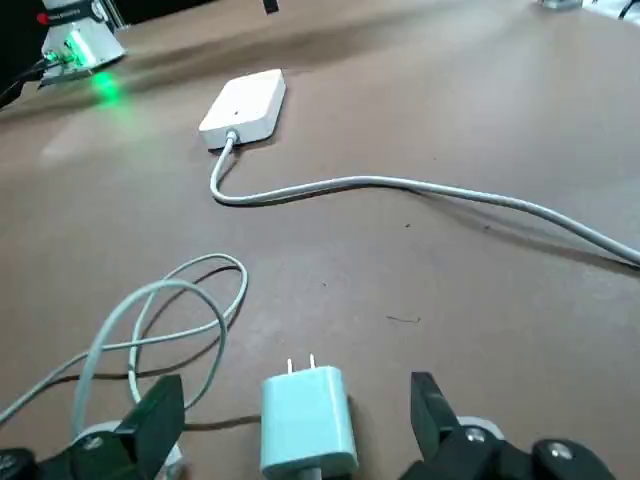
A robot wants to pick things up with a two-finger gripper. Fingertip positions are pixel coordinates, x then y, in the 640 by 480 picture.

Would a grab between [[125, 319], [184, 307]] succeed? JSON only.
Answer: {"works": true}

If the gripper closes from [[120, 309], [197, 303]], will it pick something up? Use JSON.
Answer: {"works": true}

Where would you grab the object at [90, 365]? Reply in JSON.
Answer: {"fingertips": [[126, 324], [171, 322]]}

